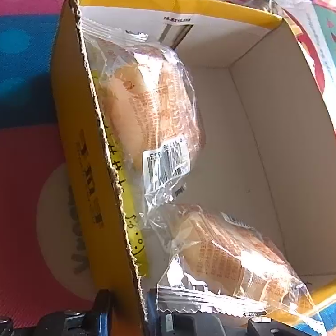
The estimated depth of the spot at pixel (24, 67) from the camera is 16 inches.
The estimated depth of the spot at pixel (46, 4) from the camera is 18 inches.
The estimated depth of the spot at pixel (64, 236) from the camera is 14 inches.
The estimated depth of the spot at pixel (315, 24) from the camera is 30 inches.
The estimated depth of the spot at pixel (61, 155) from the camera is 15 inches.
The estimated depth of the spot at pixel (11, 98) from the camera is 15 inches.
